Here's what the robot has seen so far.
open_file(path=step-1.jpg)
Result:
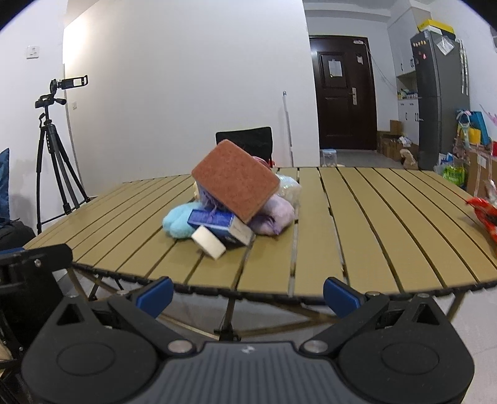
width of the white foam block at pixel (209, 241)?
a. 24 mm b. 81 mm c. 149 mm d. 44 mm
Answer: a
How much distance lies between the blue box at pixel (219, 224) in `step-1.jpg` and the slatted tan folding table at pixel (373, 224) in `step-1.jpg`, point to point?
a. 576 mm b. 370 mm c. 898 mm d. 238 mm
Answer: d
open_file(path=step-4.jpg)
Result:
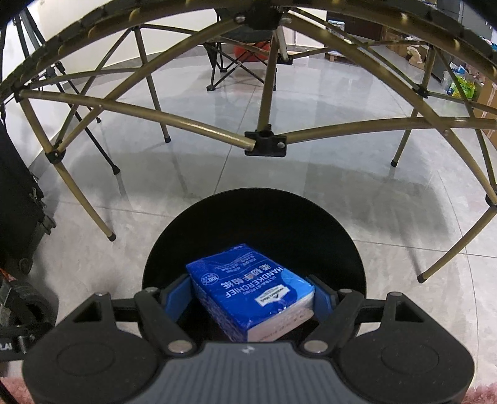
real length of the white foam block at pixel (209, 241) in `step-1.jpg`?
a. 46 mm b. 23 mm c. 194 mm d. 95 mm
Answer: a
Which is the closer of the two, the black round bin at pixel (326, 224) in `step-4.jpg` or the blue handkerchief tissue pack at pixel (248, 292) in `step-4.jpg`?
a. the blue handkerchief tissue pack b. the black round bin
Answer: a
